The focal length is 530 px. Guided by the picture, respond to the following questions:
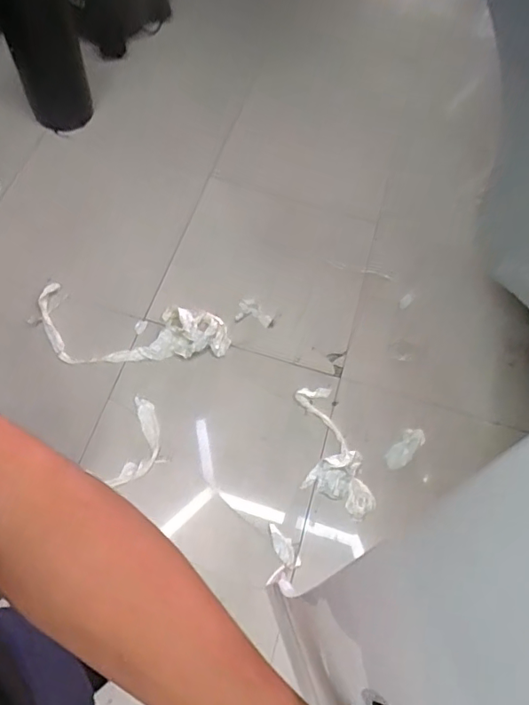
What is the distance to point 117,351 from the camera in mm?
1514

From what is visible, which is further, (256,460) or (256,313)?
(256,313)

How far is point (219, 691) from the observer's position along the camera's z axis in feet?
0.849

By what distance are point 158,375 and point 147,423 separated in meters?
0.137

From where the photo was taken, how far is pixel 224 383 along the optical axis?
1.483 metres

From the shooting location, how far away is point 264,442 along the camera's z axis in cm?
142.5

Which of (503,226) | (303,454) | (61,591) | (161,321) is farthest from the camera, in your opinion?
(161,321)

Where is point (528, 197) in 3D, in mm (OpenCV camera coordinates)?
(565, -332, 1125)

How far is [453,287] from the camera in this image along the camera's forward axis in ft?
5.032

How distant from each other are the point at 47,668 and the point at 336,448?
0.972 metres

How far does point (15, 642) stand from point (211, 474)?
3.063 feet

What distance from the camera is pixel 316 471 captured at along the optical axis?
4.537 ft

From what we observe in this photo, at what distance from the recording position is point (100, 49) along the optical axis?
2254 millimetres

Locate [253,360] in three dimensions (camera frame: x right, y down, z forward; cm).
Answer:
(-3.2, 2.5, 153.1)

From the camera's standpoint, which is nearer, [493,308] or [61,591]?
[61,591]

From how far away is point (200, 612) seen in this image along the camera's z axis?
0.272 meters

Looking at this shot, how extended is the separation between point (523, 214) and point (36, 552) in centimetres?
120.8

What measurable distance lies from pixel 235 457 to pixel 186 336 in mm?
368

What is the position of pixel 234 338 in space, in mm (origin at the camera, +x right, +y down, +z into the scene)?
(-91, -42, 1601)

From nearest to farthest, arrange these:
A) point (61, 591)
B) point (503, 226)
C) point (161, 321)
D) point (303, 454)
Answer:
point (61, 591), point (503, 226), point (303, 454), point (161, 321)

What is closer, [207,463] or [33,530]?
[33,530]

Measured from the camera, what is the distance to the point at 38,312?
1.583 m

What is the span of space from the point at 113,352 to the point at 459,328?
1.012 metres
